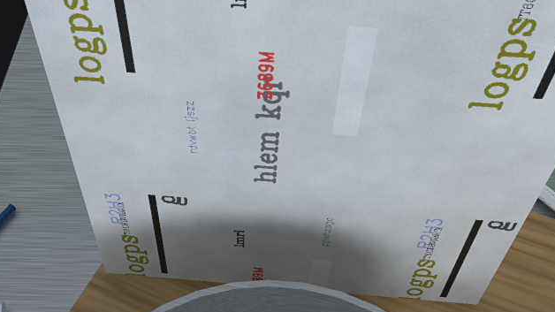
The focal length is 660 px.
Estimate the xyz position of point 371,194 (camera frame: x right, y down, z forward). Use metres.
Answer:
(0.043, 0.018, 0.304)

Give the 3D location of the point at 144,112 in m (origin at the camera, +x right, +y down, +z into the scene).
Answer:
(-0.055, -0.018, 0.271)

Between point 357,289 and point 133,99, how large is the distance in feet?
0.580

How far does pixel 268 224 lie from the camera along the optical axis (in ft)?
1.077

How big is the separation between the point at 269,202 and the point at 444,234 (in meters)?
0.086

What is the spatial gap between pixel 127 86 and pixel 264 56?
0.058 m

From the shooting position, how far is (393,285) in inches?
14.38

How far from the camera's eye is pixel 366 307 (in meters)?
0.267

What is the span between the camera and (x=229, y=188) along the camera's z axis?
1.008 ft

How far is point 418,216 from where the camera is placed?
0.315m

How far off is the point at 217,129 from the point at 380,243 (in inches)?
4.36

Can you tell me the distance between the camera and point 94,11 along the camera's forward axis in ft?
0.758

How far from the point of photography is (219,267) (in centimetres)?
36.3

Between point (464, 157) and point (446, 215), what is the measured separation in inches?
1.64

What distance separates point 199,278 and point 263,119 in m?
0.140

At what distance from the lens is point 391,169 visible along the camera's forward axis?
290 mm

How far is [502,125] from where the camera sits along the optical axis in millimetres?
265

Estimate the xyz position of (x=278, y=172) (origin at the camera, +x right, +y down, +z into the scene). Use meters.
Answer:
(0.001, 0.007, 0.296)
